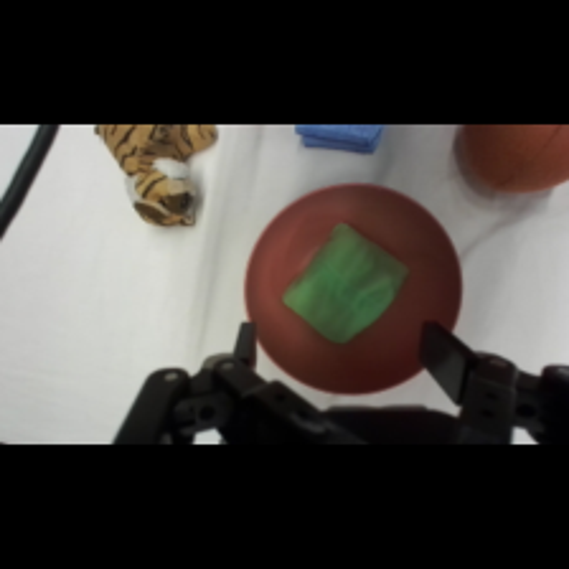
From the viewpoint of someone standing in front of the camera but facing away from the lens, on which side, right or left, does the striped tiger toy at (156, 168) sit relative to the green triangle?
Left.
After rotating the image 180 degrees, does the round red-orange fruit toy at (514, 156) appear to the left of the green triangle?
Yes.
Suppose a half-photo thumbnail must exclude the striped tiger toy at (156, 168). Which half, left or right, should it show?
Right.
